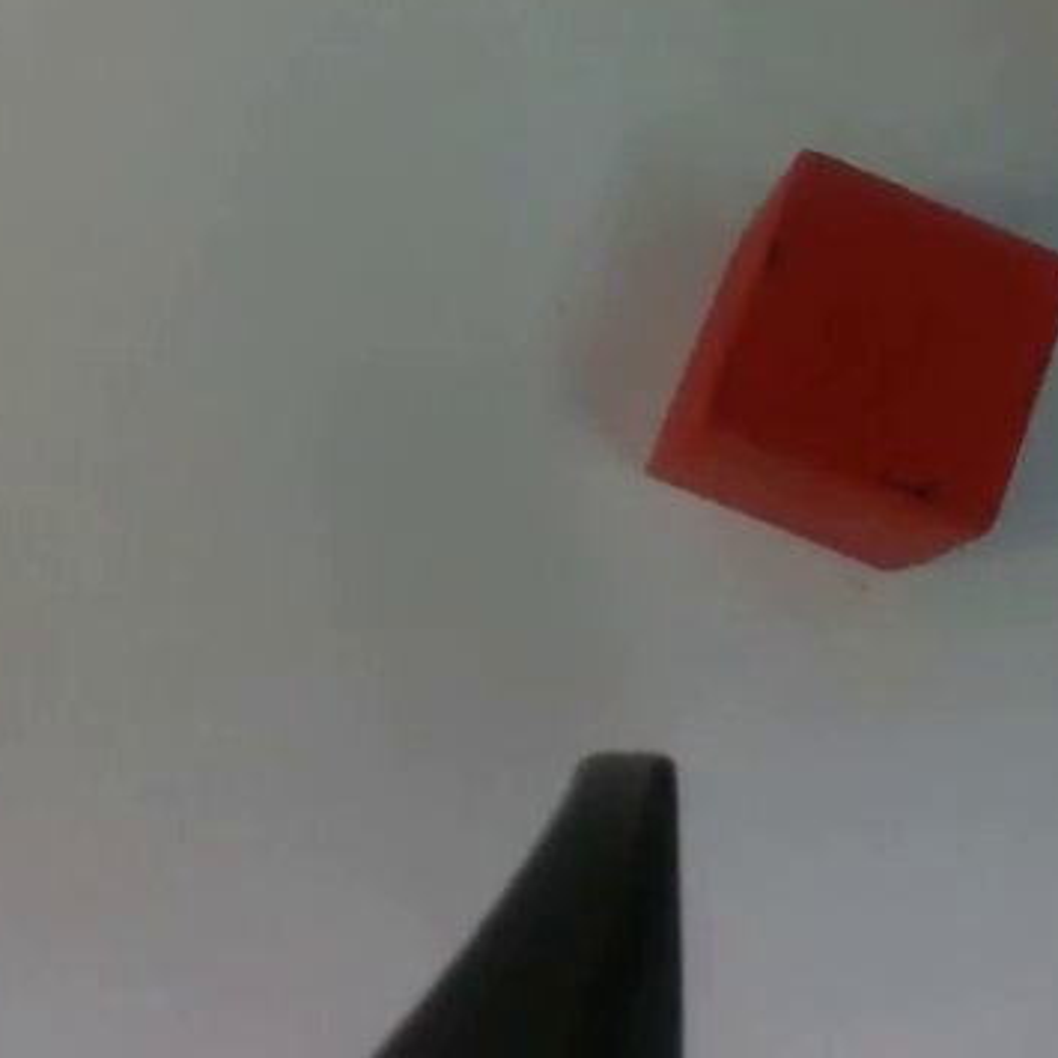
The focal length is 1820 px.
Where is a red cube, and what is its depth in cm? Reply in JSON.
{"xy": [868, 359], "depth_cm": 28.1}
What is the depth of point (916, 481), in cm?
27.8
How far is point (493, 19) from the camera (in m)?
0.34
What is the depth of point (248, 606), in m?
0.30
